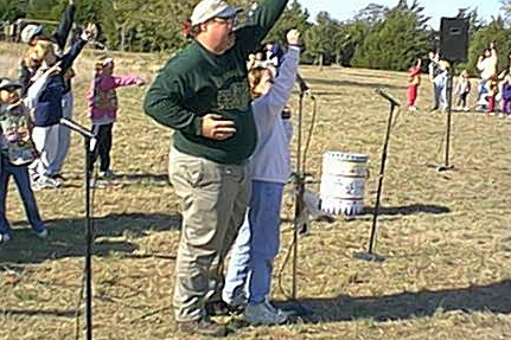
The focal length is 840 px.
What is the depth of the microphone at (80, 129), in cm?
421.3
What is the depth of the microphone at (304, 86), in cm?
573.4
